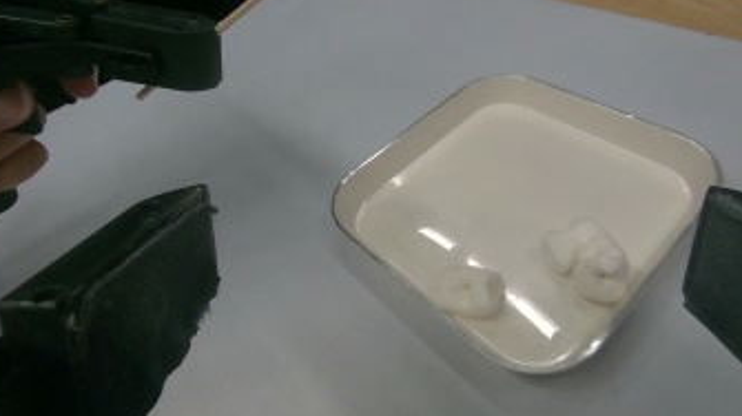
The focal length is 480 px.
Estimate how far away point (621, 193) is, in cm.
24.2
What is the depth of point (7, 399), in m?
0.055
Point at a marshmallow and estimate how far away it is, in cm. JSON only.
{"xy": [470, 284], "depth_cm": 21.1}
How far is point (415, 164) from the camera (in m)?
0.286
